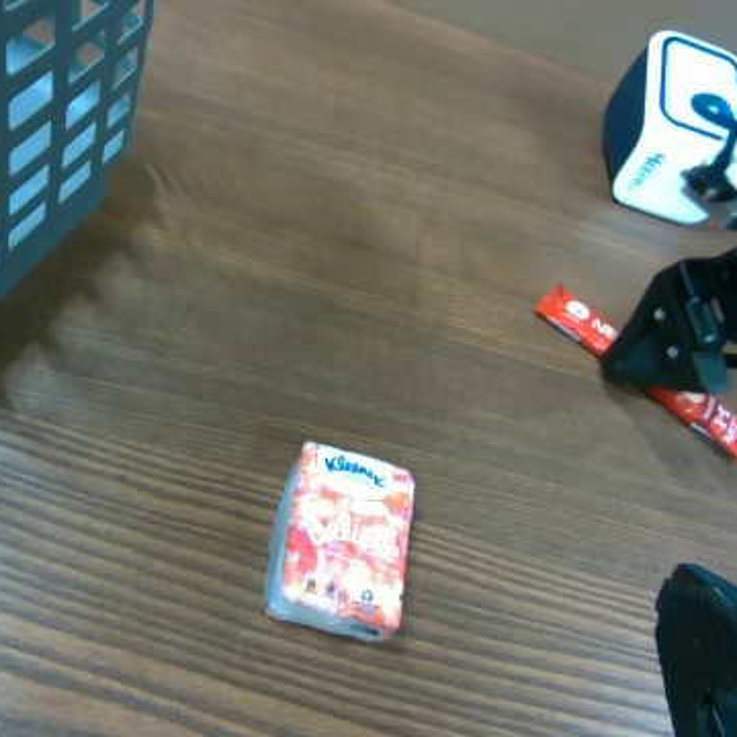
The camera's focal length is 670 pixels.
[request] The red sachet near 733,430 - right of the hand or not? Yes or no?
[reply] Yes.
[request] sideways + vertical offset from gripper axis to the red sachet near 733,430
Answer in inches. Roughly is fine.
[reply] Right 10 inches, down 5 inches.
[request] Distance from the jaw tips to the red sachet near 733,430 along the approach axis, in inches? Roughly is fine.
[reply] About 11 inches.
